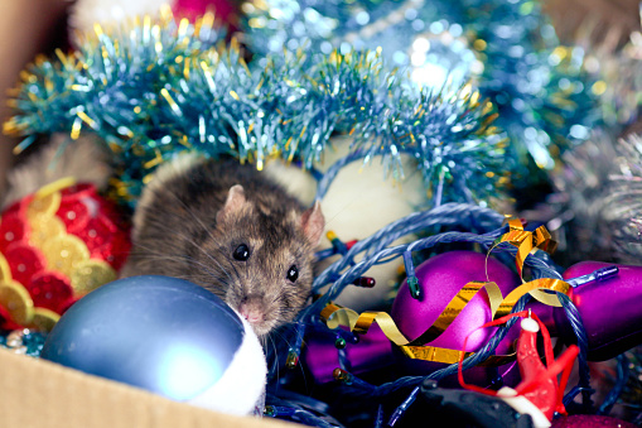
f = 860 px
1. The christmas ornament at column 163, row 344 vs the purple ornament at column 444, row 291, which is nearer the lens?
the christmas ornament
2. Say which is nearer to the lens: the point at column 241, row 121 or the point at column 423, row 32.
the point at column 241, row 121
3. I'd like the distance from the camera to the rat at column 227, row 236. I need it in centimetres.
36.1 cm
4. distance from camera to the point at column 64, row 107? I need it in centimetres.
39.9 cm
5. Quick one: depth of the point at column 44, row 219? I need it in centimetres.
38.0 cm
